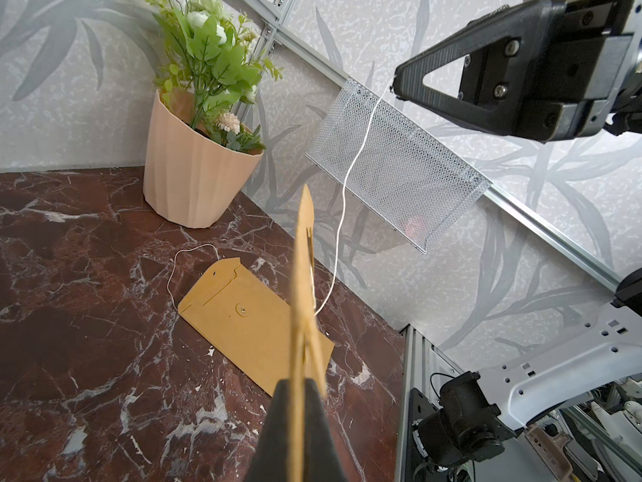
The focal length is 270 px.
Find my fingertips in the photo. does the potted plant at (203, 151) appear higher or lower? higher
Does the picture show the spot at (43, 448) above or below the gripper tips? below
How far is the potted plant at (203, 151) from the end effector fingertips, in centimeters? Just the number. 40.7
